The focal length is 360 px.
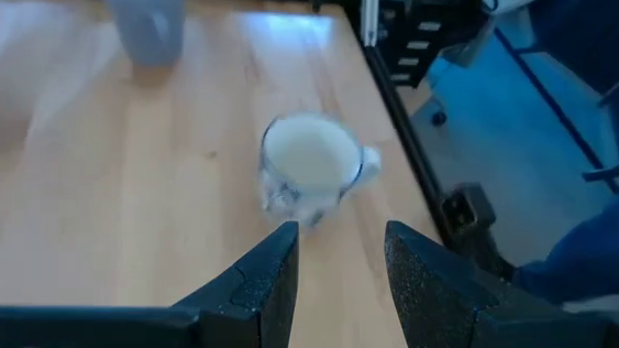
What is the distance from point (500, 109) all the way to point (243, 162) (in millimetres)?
1910

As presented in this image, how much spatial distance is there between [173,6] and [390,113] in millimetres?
305

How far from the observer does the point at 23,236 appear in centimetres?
30.9

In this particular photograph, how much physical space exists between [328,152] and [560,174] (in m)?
1.862

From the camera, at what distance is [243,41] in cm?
51.4

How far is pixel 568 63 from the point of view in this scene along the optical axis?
2.232 meters

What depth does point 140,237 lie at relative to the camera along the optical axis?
0.330 meters

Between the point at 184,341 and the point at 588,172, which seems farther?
the point at 588,172

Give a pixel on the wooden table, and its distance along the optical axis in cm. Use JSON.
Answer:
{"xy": [84, 200], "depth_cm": 33.8}

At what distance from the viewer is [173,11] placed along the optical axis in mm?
395

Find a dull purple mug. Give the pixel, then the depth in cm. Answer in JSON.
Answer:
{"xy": [142, 11], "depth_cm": 37.7}

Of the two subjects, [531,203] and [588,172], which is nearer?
[531,203]

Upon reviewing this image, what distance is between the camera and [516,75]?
7.034ft

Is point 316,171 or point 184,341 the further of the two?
point 316,171

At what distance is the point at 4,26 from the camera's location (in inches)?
17.10

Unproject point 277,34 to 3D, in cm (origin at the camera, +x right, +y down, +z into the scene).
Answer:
(-4.9, -21.2, 53.9)

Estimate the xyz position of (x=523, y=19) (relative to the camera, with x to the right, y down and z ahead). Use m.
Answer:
(1.517, -1.094, 2.495)

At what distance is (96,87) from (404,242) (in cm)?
44.1

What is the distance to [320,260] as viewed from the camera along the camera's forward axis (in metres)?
0.355
